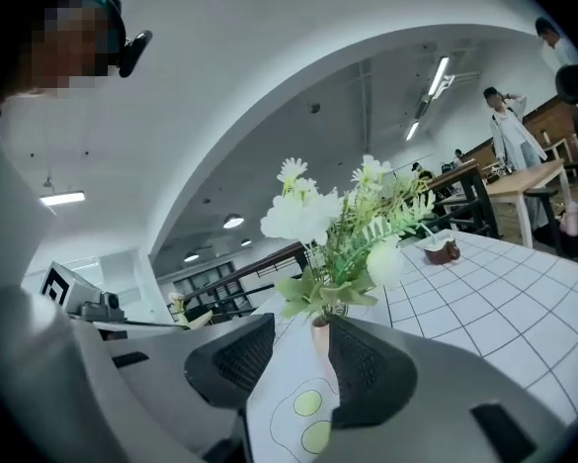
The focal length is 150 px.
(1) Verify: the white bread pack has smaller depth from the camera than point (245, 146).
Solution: Not visible
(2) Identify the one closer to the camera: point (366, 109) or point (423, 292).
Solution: point (423, 292)
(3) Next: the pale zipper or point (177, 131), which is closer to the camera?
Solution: No pale zipper in this image
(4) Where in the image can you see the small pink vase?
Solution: (321, 332)
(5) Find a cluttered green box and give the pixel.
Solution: Cluttered green box not visible
